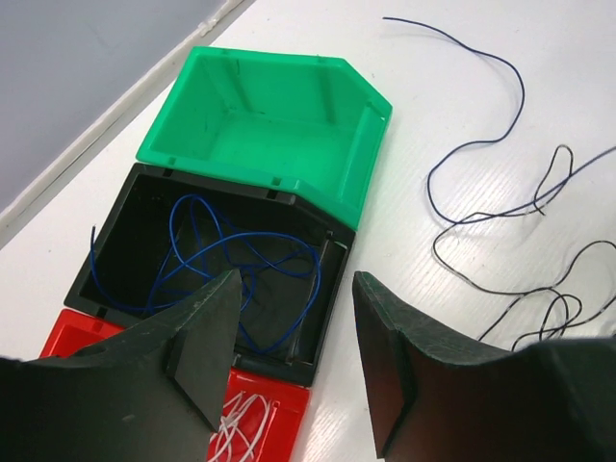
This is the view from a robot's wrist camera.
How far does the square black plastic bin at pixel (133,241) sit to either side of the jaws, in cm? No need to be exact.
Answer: 14 cm to the left
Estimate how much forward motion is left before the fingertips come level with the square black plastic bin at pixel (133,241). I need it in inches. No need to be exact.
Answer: 4 in
